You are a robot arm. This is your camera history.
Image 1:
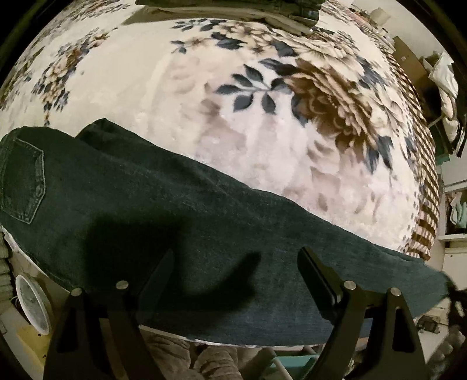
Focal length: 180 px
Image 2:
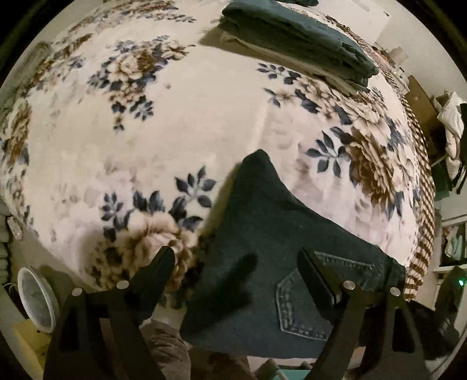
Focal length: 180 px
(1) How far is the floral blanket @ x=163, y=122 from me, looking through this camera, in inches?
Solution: ~8.1 inches
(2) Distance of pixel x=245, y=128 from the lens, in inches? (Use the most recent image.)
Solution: ~8.8 inches
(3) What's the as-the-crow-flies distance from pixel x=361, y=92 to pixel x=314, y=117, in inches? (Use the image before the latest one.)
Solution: ~5.5 inches
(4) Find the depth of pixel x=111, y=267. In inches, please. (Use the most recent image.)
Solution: ~6.8 inches
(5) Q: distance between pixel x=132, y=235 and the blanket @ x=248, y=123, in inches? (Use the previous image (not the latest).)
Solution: ~5.9 inches
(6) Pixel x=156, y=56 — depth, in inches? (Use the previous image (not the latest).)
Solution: ~6.2 inches
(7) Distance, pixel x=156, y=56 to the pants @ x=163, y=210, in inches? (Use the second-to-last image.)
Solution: ~7.7 inches
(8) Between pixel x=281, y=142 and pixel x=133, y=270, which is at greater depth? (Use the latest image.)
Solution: Pixel x=281, y=142
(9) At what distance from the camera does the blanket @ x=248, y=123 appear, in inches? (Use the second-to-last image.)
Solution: ~6.6 inches
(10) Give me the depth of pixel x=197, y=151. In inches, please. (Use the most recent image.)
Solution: ~8.3 inches
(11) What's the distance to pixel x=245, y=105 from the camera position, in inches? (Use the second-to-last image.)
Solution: ~6.6 inches
